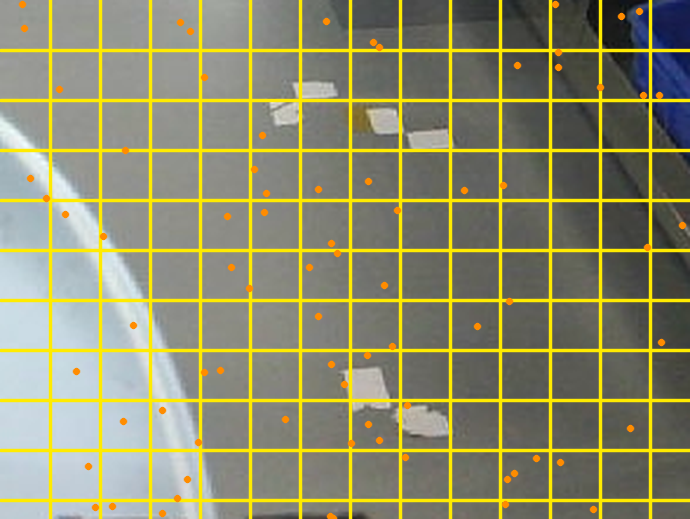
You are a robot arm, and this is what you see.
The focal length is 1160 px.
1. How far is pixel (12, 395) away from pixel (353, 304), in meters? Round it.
It's about 1.4 m.
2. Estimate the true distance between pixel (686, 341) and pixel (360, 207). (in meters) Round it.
It comes to 0.5 m.
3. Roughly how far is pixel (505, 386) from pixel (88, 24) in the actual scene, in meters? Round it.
Close to 1.0 m.
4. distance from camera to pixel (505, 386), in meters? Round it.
Depth: 1.4 m.
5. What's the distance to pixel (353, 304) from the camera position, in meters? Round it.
1.5 m from the camera.
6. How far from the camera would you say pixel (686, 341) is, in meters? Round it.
Maybe 1.6 m.
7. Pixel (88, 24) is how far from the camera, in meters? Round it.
I'd estimate 2.0 m.
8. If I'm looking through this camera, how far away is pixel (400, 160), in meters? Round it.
About 1.8 m from the camera.
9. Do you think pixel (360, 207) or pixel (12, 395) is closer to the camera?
Pixel (12, 395), I think.
